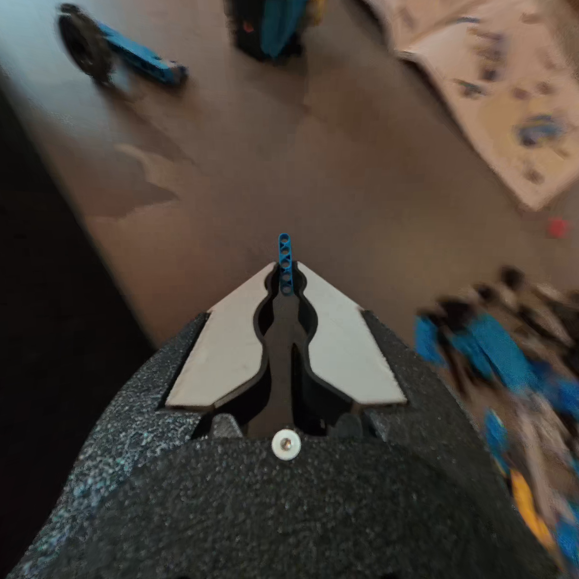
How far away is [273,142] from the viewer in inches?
7.72

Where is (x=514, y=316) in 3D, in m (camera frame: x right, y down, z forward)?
(0.179, 0.022, 0.193)

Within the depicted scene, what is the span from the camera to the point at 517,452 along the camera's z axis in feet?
0.571

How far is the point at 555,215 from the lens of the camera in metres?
0.211

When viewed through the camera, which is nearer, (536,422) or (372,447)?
(372,447)

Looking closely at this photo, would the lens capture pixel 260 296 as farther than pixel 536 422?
No

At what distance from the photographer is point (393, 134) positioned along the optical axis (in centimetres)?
20.8

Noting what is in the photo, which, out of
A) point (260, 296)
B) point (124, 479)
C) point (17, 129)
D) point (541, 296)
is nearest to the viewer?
point (124, 479)

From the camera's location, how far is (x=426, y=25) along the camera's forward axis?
0.218m

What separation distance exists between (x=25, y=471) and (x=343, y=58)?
366 mm

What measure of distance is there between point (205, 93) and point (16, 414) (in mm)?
250

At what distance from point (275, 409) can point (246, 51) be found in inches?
11.23

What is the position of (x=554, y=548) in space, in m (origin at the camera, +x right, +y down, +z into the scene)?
(0.184, 0.180, 0.169)

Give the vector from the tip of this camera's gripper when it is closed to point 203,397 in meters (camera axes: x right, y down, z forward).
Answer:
(-0.022, 0.044, -0.087)

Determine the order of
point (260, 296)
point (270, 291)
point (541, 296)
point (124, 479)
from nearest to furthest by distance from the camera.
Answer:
1. point (124, 479)
2. point (260, 296)
3. point (270, 291)
4. point (541, 296)

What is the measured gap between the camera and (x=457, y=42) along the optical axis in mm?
209

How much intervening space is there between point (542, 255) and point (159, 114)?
33.3 cm

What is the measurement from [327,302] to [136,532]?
0.080 meters

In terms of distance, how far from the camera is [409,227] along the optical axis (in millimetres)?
197

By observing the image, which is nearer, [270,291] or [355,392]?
[355,392]

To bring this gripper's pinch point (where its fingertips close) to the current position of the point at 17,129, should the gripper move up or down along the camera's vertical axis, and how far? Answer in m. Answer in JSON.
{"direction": "up", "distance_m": 0.096}

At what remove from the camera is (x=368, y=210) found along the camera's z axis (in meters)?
0.195

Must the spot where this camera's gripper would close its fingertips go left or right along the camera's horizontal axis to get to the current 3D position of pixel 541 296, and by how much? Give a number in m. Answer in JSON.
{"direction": "right", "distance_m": 0.206}

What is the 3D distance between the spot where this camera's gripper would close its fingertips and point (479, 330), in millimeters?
152

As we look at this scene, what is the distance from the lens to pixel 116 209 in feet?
0.579

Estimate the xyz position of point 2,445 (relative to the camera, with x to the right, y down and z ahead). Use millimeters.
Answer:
(-156, 85, 132)

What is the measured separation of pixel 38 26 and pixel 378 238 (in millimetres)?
316
